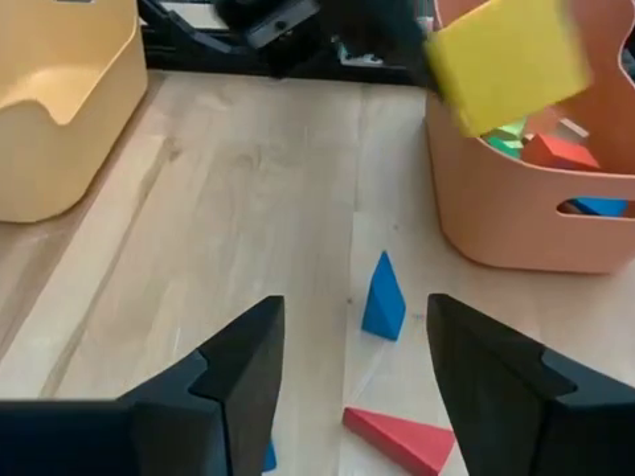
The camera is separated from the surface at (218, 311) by 0.32 metres.
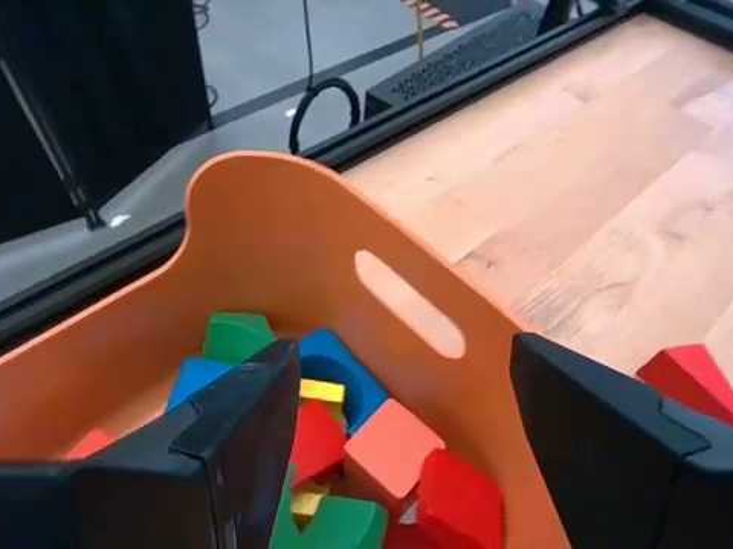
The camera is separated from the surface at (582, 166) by 0.41 metres.
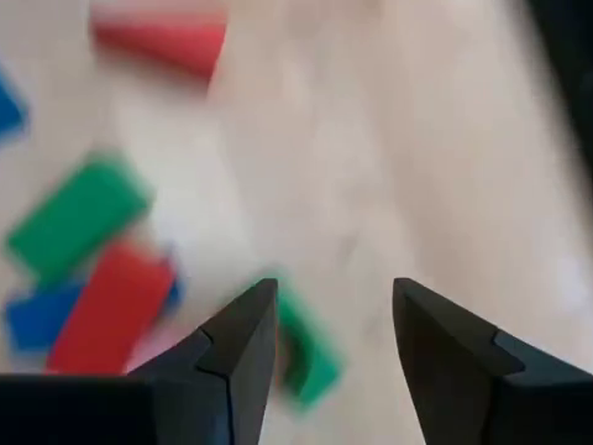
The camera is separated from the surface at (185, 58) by 0.19 metres.
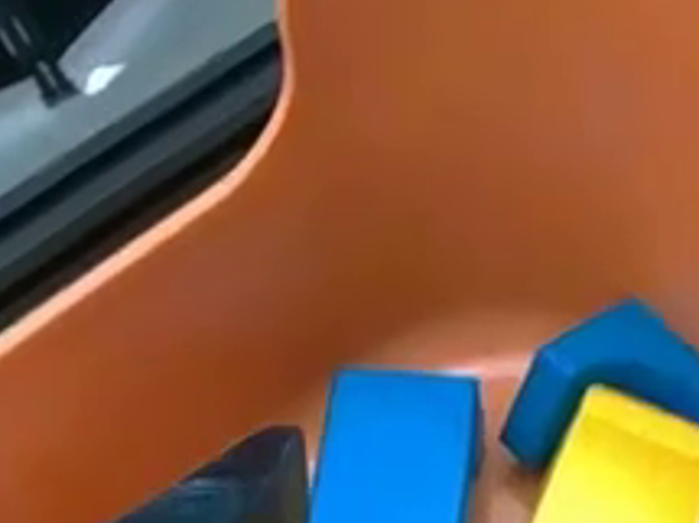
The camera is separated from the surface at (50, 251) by 0.26 metres.
